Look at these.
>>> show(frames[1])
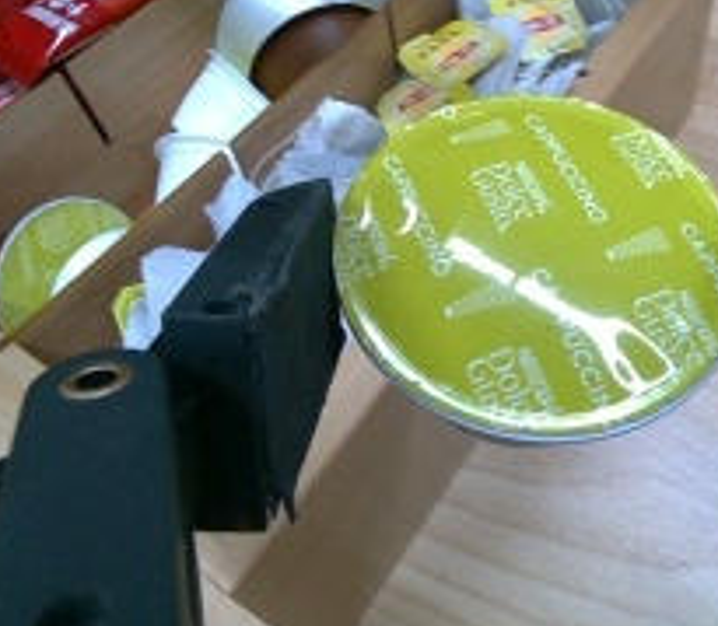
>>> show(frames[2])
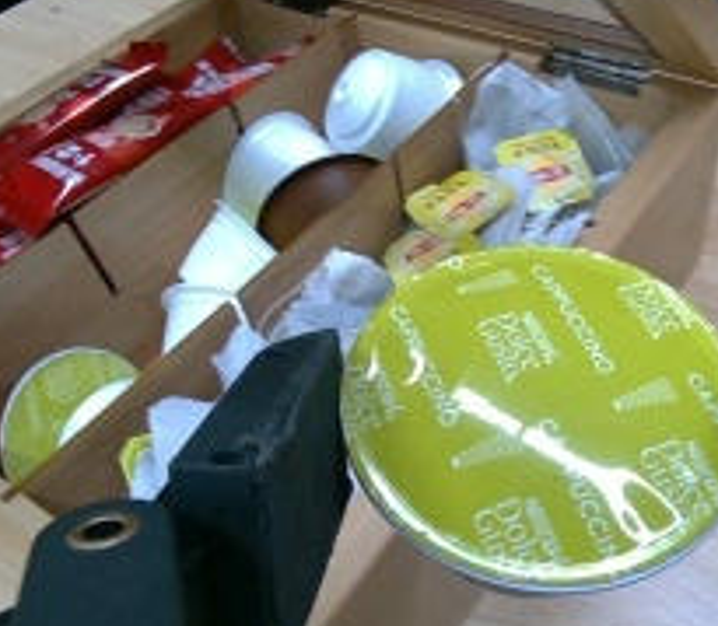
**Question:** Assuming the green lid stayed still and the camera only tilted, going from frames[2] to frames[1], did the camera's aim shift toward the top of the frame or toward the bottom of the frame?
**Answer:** Toward the bottom of the frame.

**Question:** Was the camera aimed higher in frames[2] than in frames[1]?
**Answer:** Yes.

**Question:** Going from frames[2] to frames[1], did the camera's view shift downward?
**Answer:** Yes.

